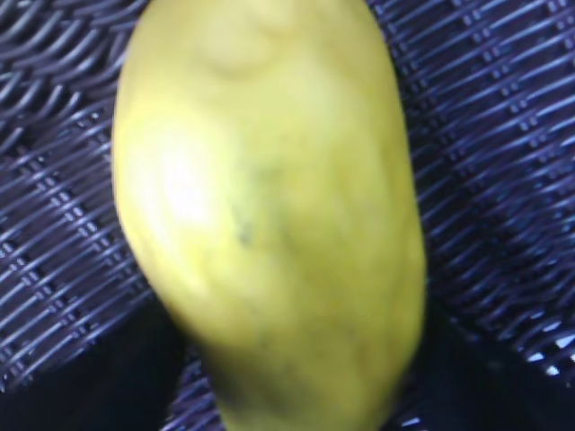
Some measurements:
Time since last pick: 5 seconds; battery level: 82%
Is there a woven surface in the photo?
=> Yes, there is.
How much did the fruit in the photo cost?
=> I can't tell the price of the fruit from a photo.
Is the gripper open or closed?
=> It looks open.
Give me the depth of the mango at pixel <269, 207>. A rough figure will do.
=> 81 millimetres
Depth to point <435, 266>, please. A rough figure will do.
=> 140 millimetres
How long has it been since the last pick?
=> It has been 5 seconds since the last pick.
